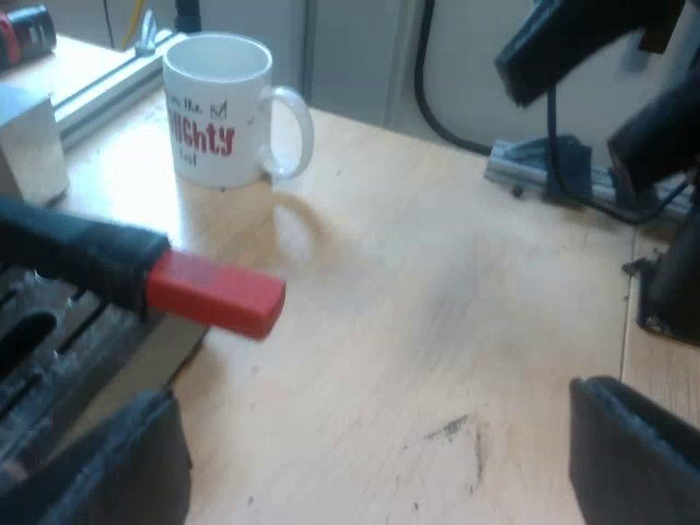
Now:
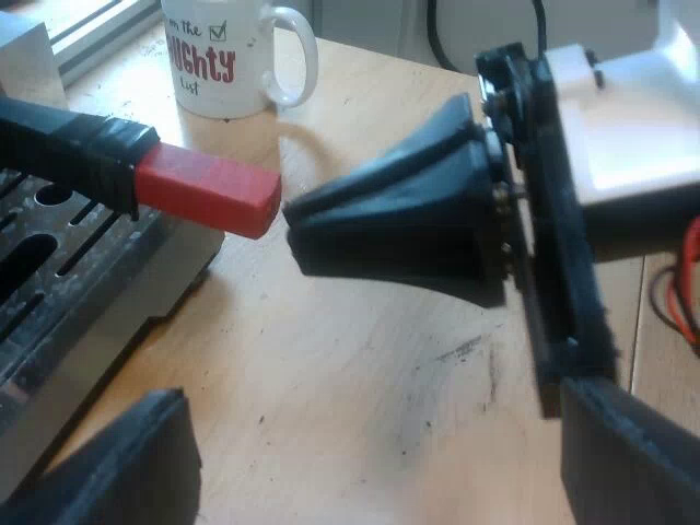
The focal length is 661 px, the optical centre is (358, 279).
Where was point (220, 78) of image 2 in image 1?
[218, 151]
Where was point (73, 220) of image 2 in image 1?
[73, 296]
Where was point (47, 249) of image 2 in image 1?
[46, 328]
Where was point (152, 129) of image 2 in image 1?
[163, 239]
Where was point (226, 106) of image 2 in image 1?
[223, 176]
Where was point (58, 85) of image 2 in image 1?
[59, 154]
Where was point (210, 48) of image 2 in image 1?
[210, 125]
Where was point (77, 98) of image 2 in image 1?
[76, 164]
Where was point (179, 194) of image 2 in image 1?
[187, 297]
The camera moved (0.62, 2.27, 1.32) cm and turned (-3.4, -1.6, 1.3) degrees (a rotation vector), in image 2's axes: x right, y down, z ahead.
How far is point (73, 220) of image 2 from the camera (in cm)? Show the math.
In image 1: (73, 296)
Lens distortion: small
Corrected for the turn = (73, 296) rotated by (3.4, 1.6, -1.3) degrees = (95, 263)
Shift in y = 263 - 220 = 43 px
Pixels from centre = 263 - 279 = -16 px
Depth = (focal length * move down - pixels from centre * move ahead) / shift = (661 * 2.27 - (-16) * 1.32) / 43 = (1500.47 - (-21.12)) / 43 = 1521.59 / 43 = 35.4 cm
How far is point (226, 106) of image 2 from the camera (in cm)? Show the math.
In image 1: (223, 176)
Lens distortion: small
Corrected for the turn = (223, 176) rotated by (3.4, 1.6, -1.3) degrees = (238, 139)
Shift in y = 139 - 106 = 33 px
Pixels from centre = 139 - 279 = -140 px
Depth = (focal length * move down - pixels from centre * move ahead) / shift = (661 * 2.27 - (-140) * 1.32) / 33 = (1500.47 - (-184.8)) / 33 = 1685.27 / 33 = 51.1 cm
